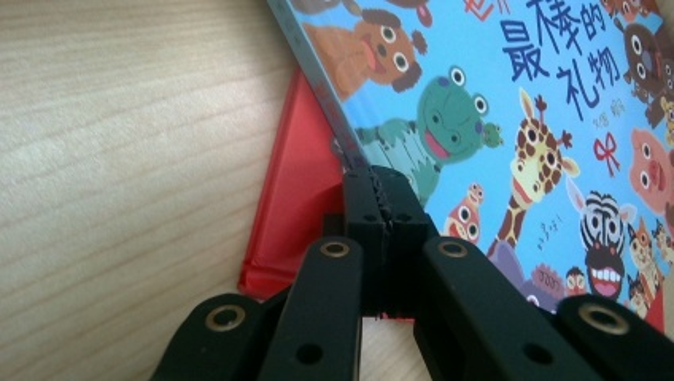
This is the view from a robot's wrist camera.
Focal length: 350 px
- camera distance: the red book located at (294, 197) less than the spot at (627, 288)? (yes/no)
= Yes
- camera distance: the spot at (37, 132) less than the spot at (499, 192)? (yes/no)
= Yes
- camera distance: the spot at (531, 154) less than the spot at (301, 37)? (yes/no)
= No
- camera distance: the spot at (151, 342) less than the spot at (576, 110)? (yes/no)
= Yes
